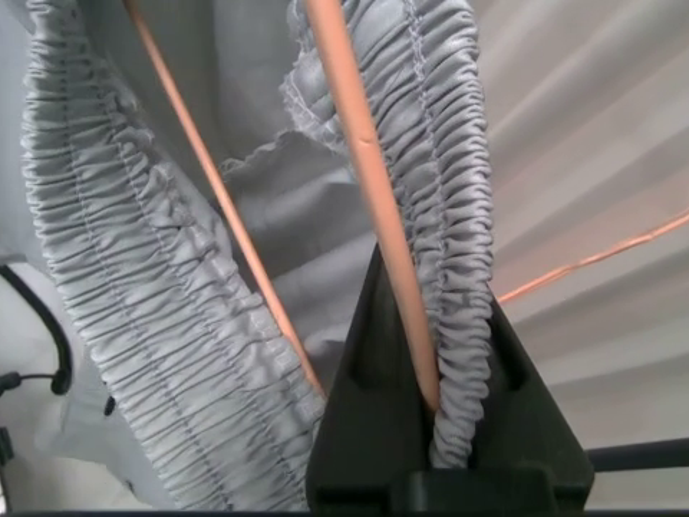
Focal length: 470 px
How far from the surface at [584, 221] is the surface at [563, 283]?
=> 156 mm.
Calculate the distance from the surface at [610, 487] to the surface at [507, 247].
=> 640 mm.
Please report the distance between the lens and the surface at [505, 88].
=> 1114 mm.
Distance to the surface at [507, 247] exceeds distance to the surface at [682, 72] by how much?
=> 390 mm.
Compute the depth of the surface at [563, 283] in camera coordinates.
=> 1068 mm.
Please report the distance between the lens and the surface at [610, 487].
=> 1075 mm.
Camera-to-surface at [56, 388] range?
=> 951 mm.
